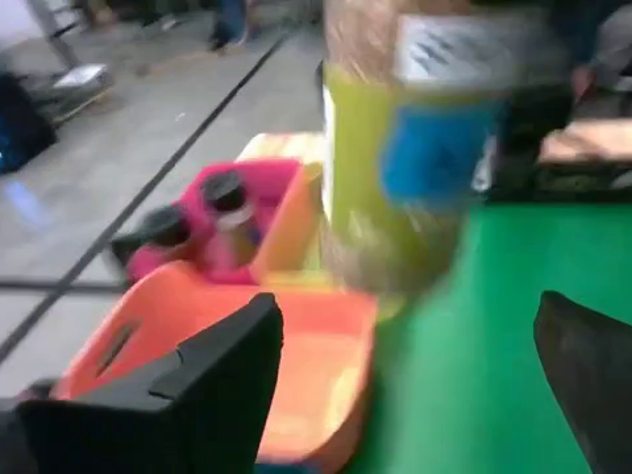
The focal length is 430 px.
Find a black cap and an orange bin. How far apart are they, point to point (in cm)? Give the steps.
Black cap: pixel (223, 188), depth ≈ 39.9 cm
Orange bin: pixel (173, 303), depth ≈ 36.9 cm
Offset in the image plane ≈ 10.8 cm
Depth offset = 39.9 - 36.9 = 3.0 cm
Distance = √(offset in the image plane² + depth offset²) = √(10.8² + 3.0²) = 11.2 cm
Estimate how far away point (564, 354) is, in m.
0.091
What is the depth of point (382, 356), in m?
0.365
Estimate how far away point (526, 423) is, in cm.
30.5
